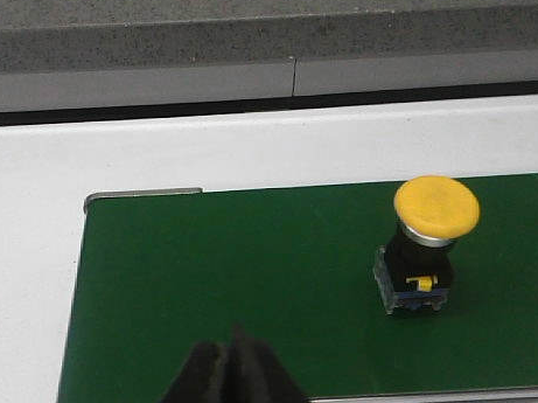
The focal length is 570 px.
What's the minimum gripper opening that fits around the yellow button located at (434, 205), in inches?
1.5 inches
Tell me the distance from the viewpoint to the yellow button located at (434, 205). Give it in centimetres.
27.0 centimetres
